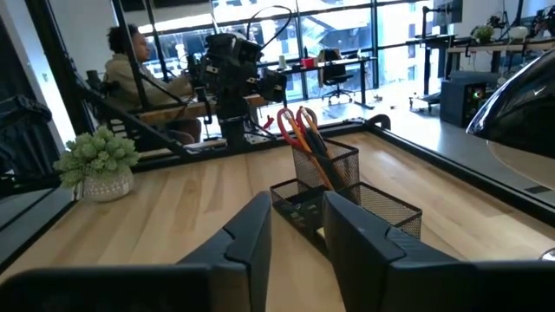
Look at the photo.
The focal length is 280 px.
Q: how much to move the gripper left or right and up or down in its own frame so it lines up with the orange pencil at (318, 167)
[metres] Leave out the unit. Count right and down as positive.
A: (+0.054, +0.113)
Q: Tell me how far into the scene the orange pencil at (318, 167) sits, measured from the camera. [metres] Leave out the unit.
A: 0.435
